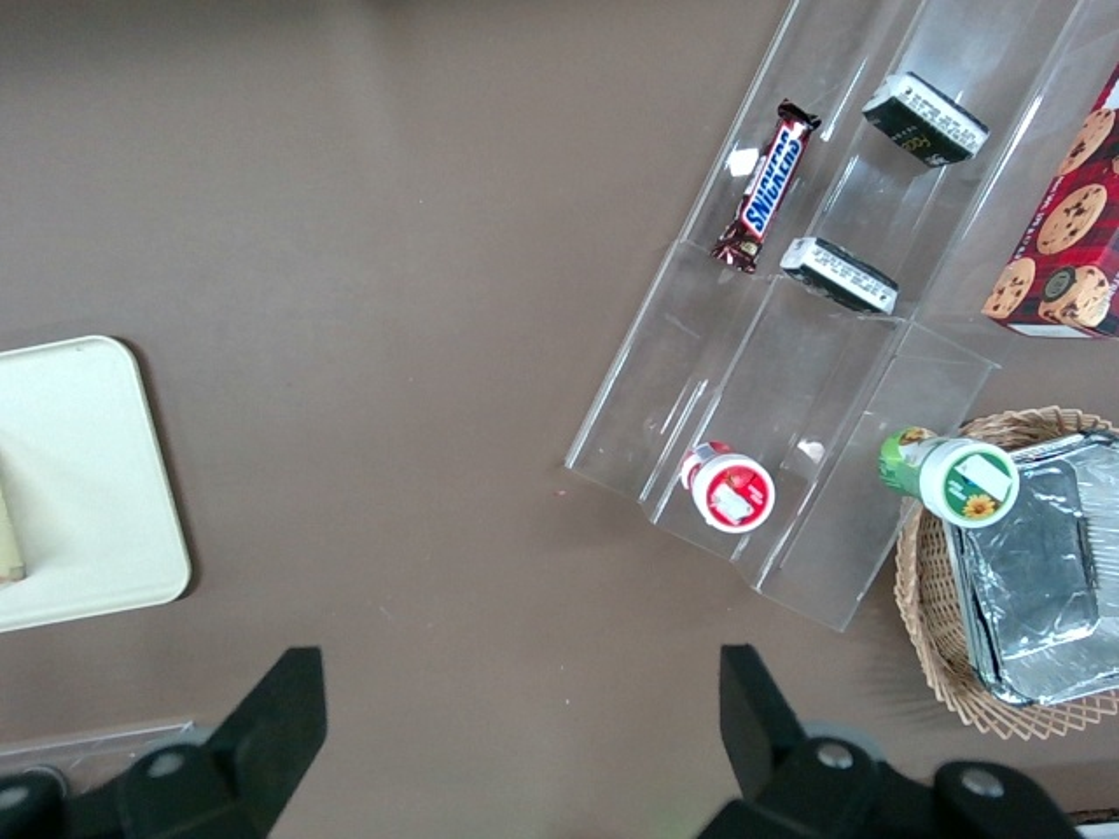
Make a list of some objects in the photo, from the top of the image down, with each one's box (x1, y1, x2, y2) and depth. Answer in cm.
1. clear plastic tray: [566, 0, 1119, 629], 61.5 cm
2. chocolate bar: [712, 100, 820, 273], 53.7 cm
3. black white small box: [780, 238, 899, 315], 47.7 cm
4. green white plastic bottle: [879, 426, 1019, 528], 40.1 cm
5. red white plastic bottle: [680, 440, 776, 533], 42.1 cm

